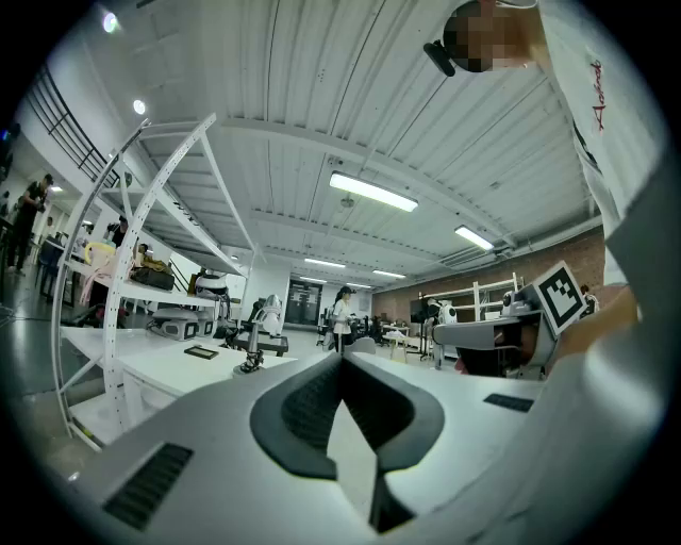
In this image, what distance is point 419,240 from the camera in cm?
342.4

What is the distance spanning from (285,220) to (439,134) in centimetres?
283.3

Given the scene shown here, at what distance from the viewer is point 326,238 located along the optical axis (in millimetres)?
3921

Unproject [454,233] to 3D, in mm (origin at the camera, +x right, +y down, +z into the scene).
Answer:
(2512, -760, 2939)

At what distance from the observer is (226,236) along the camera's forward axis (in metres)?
1.84

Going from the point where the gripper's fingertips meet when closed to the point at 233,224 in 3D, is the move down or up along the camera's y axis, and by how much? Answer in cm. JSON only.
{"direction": "up", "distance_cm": 53.7}

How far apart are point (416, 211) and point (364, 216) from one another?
0.94 meters

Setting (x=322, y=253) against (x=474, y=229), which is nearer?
(x=474, y=229)

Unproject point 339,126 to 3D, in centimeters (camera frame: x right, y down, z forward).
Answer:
(3.2, -147.4, 133.1)

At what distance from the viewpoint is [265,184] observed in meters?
2.26

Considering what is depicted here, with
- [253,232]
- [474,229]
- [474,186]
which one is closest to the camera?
[474,186]

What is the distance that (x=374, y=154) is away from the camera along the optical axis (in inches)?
60.46

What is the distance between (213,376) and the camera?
0.47 metres

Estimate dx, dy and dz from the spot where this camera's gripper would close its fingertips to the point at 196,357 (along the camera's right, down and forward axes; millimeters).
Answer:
(-681, 369, 456)

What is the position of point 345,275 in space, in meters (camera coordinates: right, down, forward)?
(0.267, 0.189, 5.115)

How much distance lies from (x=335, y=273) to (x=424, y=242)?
2753 millimetres

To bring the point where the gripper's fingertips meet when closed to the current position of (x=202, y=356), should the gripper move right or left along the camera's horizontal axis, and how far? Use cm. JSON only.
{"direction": "left", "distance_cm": 66.0}

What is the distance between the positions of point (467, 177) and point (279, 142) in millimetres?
2425

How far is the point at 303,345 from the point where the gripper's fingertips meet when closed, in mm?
4732

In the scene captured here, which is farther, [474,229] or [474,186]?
[474,229]

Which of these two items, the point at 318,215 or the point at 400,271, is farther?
the point at 400,271

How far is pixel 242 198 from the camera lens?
8.415 feet

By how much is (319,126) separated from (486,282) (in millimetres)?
4879

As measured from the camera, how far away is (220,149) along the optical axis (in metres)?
1.54

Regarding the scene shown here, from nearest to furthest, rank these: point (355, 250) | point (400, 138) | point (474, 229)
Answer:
point (400, 138)
point (474, 229)
point (355, 250)

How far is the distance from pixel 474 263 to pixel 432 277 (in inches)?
53.15

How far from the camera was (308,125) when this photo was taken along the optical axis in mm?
1335
